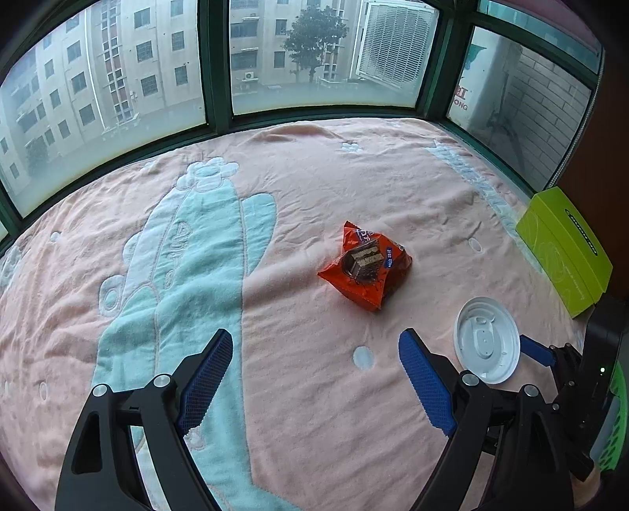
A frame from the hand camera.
I want to know how far the point at [366, 471] is from the camera.
A. 83.8 centimetres B. 13.8 centimetres C. 45.9 centimetres D. 25.2 centimetres
B
Does the gap between the lens and the lid at [486, 346] exceed 36 centimetres?
A. No B. Yes
A
Determine whether the orange snack wrapper at [366, 267] is positioned farther from the camera than the point at [244, 163].
A. Yes B. No
B
Estimate the distance between the camera and the point at [405, 331].
A. 27.0 centimetres B. 10.7 centimetres C. 6.8 centimetres D. 17.0 centimetres
B
